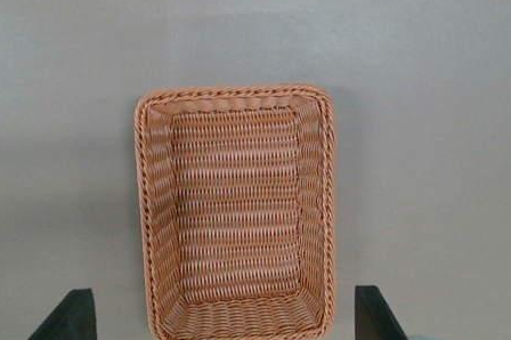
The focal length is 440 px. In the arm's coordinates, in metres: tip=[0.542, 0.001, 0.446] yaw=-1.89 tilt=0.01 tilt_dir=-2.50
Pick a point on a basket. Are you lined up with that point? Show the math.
Basket: pixel (235, 160)
Going straight down, the gripper lands at: (241, 139)
Gap right in the picture ≈ -0.008 m
Gap up in the picture ≈ -0.029 m
Picture right, in the arm's axes = (cos(yaw), sin(yaw)) = (cos(-1.89), sin(-1.89)) = (-0.314, -0.949)
Picture up, in the arm's axes = (-sin(yaw), cos(yaw)) = (0.949, -0.314)
Move = gap right · picture right + gap up · picture up = -0.008 · (-0.314, -0.949) + (-0.029) · (0.949, -0.314) = (-0.025, 0.017) m
New position = tip + move = (0.542, 0.001) + (-0.025, 0.017) = (0.517, 0.018) m
Distance to move = √((-0.025)² + 0.017²) = 0.030 m
Lined up (within 0.02 m)? 0.030 ≥ 0.02, so no
